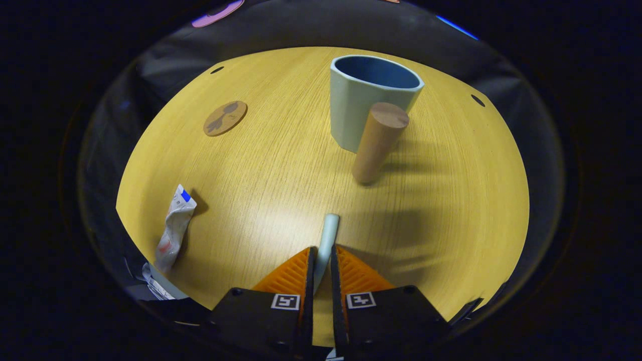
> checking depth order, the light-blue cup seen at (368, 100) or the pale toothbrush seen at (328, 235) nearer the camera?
The light-blue cup, by the look of it.
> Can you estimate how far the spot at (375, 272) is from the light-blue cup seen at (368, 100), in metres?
Roughly 0.138 metres in a straight line.
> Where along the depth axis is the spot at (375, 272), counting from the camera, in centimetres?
Approximately 9.3 centimetres.
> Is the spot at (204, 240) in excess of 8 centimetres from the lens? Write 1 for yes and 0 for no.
1
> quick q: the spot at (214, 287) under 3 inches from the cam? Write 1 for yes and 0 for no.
0
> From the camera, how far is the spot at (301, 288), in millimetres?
The camera is 80 millimetres from the spot at (301, 288).
